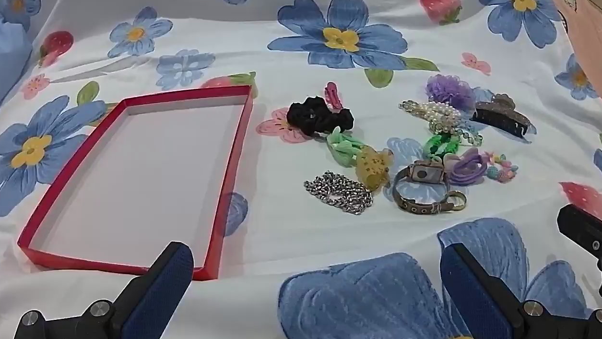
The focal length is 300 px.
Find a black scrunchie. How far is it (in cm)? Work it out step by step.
Pixel: (310, 116)
Edges: (287, 120), (348, 110)
Apparent span = √((348 - 287)² + (120 - 110)²) = 62 px
Real span ≈ 7.4 cm
Depth = focal length × real span / apparent span = 300 × 7.4 / 62 = 35.8 cm
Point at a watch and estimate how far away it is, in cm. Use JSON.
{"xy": [425, 171], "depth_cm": 28.9}
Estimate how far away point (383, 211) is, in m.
0.258
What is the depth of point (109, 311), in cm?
6.0
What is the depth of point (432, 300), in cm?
16.8
